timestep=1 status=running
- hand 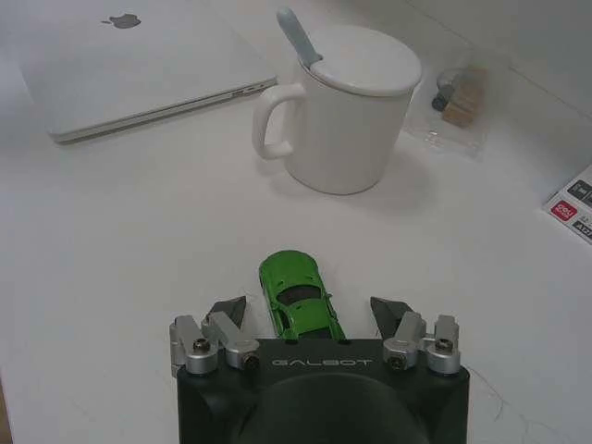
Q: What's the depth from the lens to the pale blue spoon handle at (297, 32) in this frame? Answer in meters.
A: 0.213 m.
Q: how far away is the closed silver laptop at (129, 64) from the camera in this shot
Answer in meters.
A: 0.349 m.
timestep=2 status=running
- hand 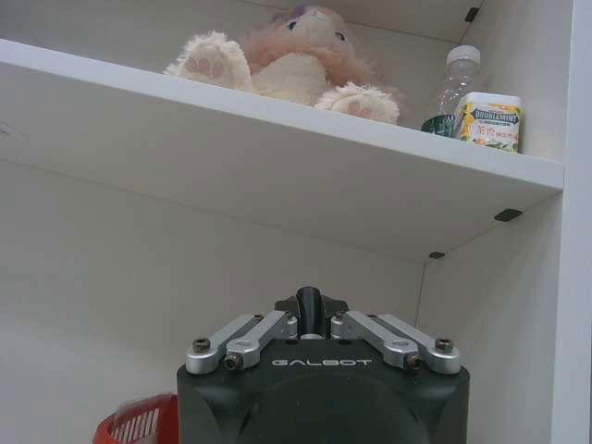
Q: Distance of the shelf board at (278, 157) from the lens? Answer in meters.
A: 0.268 m.
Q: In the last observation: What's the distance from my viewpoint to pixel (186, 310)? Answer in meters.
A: 0.428 m.
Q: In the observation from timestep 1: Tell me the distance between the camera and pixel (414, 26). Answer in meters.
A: 0.505 m.
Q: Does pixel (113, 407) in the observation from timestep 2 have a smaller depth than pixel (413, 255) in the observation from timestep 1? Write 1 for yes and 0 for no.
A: 0
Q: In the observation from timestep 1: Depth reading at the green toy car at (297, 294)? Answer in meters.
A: 0.215 m.
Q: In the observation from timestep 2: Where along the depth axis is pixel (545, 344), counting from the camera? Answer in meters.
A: 0.195 m.
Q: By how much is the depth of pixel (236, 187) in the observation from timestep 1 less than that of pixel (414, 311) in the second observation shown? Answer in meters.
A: 0.141 m.
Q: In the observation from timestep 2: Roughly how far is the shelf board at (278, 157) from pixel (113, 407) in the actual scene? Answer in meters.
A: 0.340 m.
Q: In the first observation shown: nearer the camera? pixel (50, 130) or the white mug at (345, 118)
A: The white mug at (345, 118).
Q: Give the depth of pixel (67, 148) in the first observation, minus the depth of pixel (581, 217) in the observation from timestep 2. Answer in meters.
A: 0.080 m.
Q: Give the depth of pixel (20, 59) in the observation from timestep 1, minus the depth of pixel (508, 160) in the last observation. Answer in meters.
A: 0.117 m.
